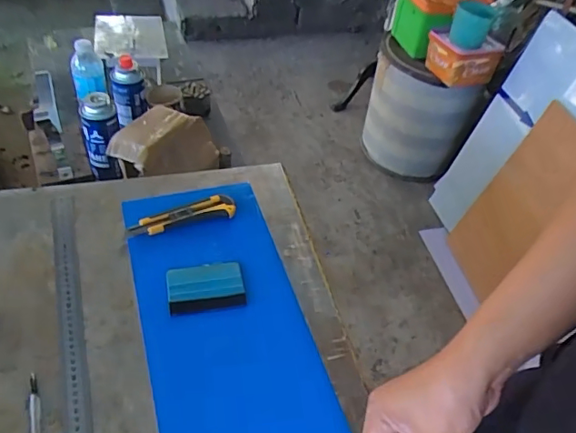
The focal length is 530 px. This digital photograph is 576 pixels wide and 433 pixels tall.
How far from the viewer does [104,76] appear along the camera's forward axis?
3.541 ft

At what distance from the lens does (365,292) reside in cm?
162.7

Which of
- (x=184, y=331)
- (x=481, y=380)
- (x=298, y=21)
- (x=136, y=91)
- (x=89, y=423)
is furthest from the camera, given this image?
(x=298, y=21)

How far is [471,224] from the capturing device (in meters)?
1.69

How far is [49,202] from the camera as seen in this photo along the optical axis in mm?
789

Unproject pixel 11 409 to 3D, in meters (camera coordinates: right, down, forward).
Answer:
(-0.294, 0.205, 0.573)

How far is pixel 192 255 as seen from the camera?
72.9cm

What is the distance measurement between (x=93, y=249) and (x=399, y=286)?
111.0 cm

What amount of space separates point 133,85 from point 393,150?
109.6cm

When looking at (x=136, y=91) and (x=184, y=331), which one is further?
(x=136, y=91)

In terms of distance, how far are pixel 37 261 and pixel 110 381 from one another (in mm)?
206

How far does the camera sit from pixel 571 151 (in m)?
1.52

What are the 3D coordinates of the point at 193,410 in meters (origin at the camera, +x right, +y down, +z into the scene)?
(-0.109, 0.222, 0.615)

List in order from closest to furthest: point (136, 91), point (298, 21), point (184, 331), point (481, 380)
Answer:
1. point (481, 380)
2. point (184, 331)
3. point (136, 91)
4. point (298, 21)

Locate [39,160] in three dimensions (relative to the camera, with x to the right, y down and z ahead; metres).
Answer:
(-0.489, -0.110, 1.045)

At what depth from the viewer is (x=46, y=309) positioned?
25.87 inches

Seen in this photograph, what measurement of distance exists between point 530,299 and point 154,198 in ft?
1.82

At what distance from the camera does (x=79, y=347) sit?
62.7 centimetres

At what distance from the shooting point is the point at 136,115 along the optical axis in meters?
1.09

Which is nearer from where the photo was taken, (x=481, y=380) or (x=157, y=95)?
(x=481, y=380)

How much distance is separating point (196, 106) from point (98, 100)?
0.28m

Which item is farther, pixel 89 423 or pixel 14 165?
pixel 14 165

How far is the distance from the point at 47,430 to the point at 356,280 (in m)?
1.20
